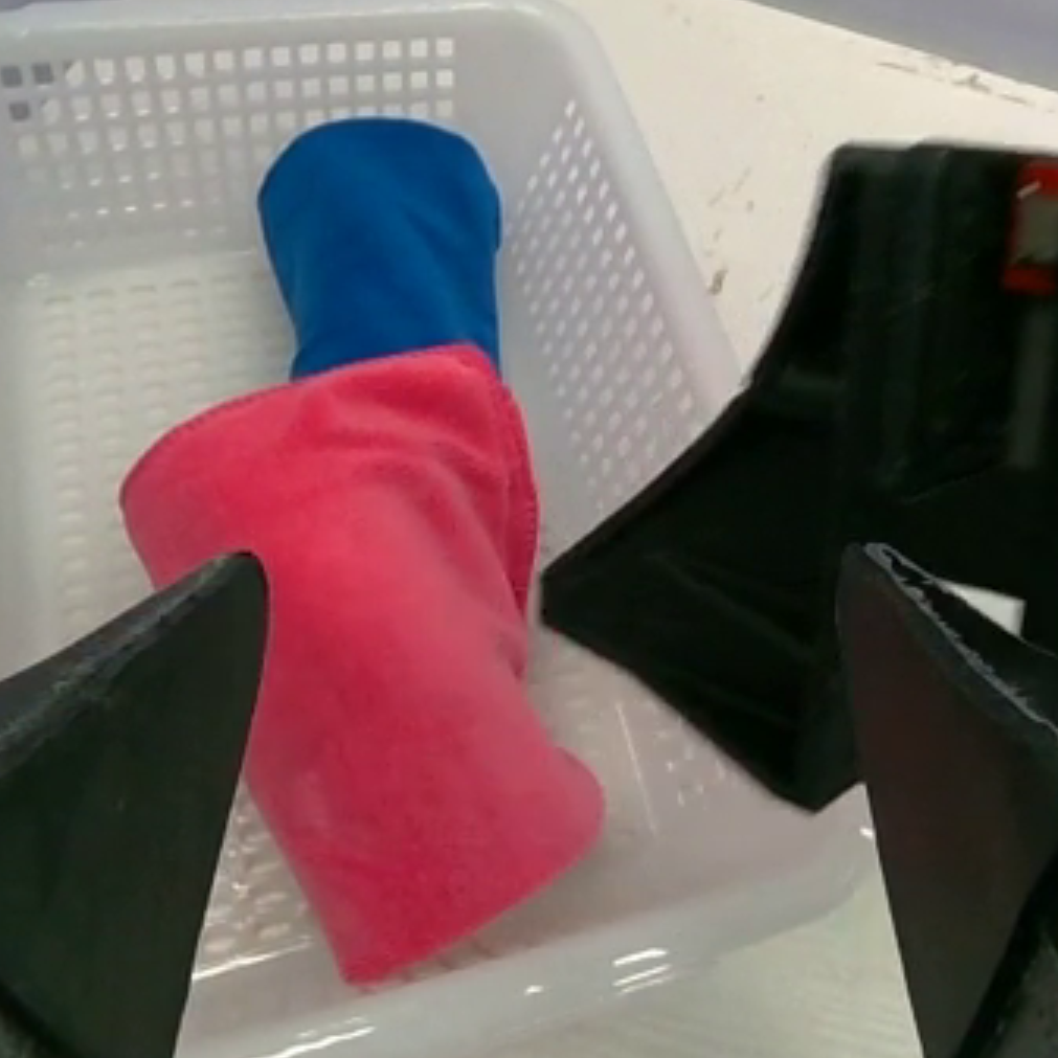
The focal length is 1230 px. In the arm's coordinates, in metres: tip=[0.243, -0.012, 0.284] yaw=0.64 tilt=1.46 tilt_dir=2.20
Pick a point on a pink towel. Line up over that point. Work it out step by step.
Pink towel: at (425, 805)
Where the gripper would land: (462, 901)
Gap right in the picture ≈ -0.011 m
Gap up in the picture ≈ 0.022 m
Picture right, in the arm's axes = (cos(yaw), sin(yaw)) = (cos(0.64), sin(0.64)) = (0.802, 0.597)
Picture up, in the arm's axes = (-sin(yaw), cos(yaw)) = (-0.597, 0.802)
Move = gap right × picture right + gap up × picture up = -0.011 × (0.802, 0.597) + 0.022 × (-0.597, 0.802) = (-0.022, 0.011) m
Target = tip + move = (0.243, -0.012) + (-0.022, 0.011) = (0.221, -0.001) m
Length of the move = √((-0.022)² + 0.011²) = 0.025 m
Lined up before the move (within 0.02 m)? 0.025 ≥ 0.02, so no
